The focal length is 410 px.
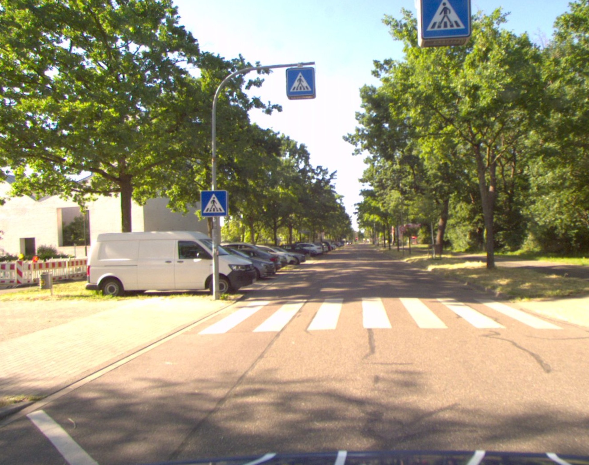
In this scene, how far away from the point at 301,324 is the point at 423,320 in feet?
8.45

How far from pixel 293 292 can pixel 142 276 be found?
477cm

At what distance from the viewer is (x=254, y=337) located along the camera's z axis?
298 inches

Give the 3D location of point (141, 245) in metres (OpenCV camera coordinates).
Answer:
(-4.65, 0.44, 13.53)

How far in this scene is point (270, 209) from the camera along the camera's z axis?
161 feet

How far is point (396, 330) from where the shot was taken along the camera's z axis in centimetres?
736

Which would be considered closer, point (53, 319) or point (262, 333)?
point (262, 333)

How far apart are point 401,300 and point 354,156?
23.9 m

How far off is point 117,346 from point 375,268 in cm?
1835

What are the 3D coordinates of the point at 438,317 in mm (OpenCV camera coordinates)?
(3195, 1846, 8452)

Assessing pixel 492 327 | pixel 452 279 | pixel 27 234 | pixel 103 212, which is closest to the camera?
pixel 492 327

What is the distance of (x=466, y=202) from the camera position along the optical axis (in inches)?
1501

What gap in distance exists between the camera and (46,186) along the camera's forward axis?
2051 cm

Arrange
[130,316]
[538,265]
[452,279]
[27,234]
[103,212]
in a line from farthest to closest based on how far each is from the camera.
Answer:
1. [27,234]
2. [103,212]
3. [538,265]
4. [452,279]
5. [130,316]

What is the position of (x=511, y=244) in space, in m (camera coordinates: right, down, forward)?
(19.63, 1.06, 34.29)

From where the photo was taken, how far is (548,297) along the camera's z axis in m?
10.1

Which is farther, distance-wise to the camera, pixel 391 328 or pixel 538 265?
pixel 538 265

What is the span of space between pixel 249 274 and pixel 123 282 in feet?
12.6

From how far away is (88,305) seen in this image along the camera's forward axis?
41.3 feet

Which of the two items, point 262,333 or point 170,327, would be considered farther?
point 170,327

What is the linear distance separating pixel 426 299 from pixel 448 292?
218cm

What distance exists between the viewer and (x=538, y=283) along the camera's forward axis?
12210 millimetres

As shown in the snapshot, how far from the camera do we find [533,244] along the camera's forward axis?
95.6 feet
